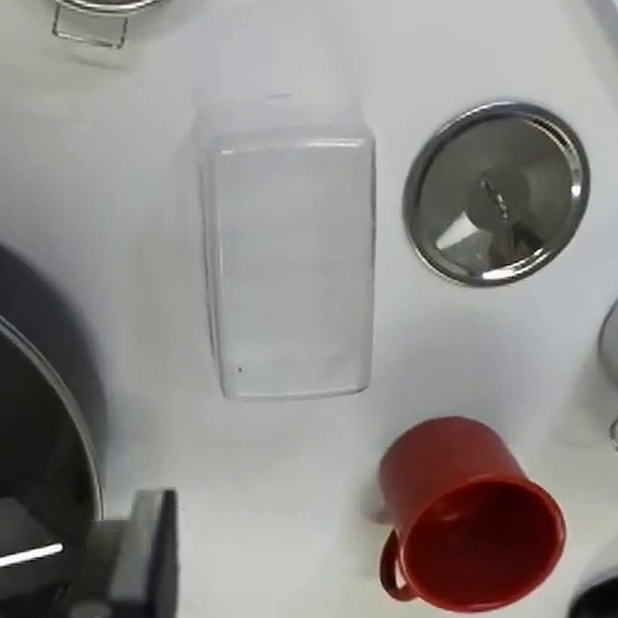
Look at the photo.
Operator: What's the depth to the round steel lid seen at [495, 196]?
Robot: 19.5in, roughly.
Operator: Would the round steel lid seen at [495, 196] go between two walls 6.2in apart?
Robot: yes
